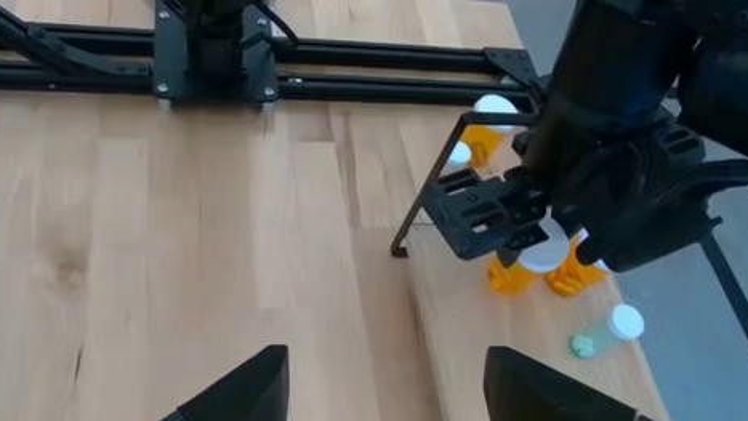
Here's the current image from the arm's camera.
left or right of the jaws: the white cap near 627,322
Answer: Right.
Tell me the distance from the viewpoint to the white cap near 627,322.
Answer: About 39.2 centimetres from the camera.
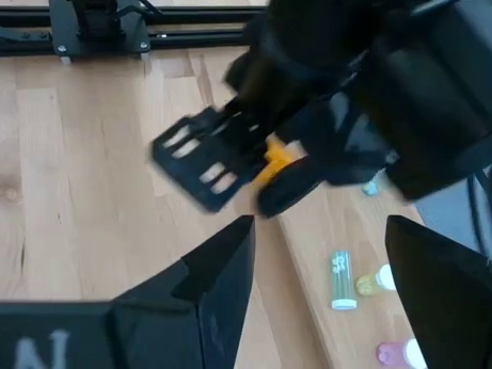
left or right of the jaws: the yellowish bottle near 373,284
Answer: Right.
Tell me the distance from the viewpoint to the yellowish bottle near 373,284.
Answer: About 41.0 centimetres from the camera.
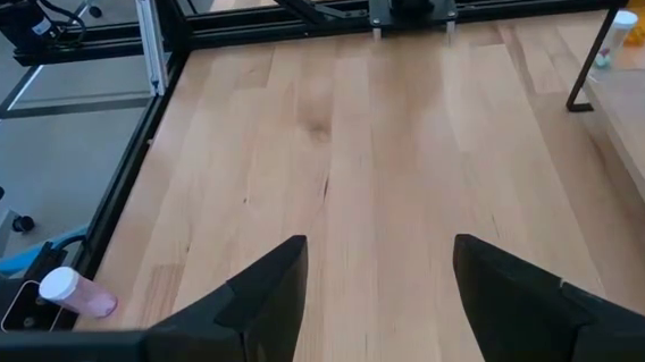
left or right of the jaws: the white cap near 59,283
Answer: Left.
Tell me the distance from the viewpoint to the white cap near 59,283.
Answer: About 29.5 centimetres from the camera.
